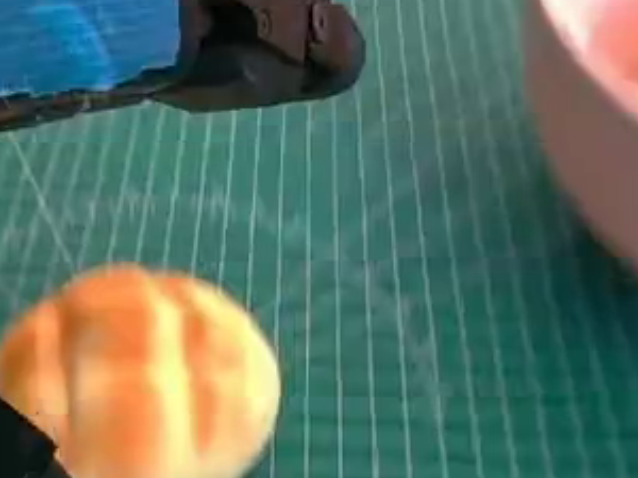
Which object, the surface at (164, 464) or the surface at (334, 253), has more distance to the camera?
The surface at (334, 253).
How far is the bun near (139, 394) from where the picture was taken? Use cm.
20.1cm.
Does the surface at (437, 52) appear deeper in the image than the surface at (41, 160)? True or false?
True.
